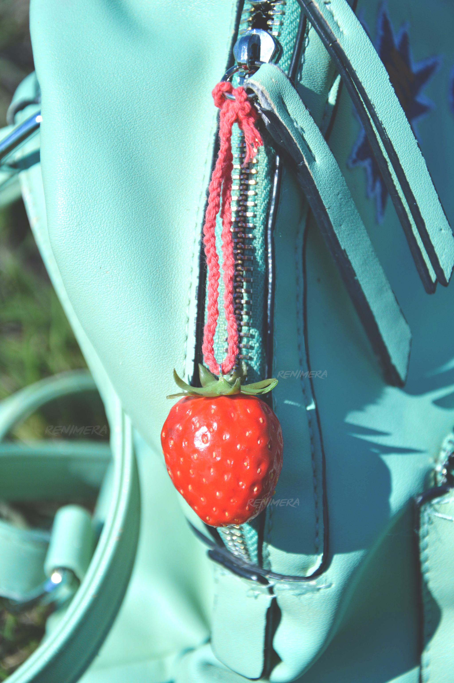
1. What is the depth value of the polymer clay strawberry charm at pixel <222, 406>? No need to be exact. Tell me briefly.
Somewhere near 20cm.
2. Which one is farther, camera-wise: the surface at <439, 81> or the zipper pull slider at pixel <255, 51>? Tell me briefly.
It would be the surface at <439, 81>.
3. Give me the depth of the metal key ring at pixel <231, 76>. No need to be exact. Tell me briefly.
About 22cm from the camera.
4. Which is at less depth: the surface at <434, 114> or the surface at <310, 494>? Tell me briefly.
Pretty sure it's the surface at <310, 494>.
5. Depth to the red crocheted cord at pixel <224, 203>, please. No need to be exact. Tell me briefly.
That's 22cm.
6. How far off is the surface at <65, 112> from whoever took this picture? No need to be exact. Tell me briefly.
22cm.
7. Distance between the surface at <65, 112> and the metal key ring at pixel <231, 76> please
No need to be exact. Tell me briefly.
My estimate is 5cm.
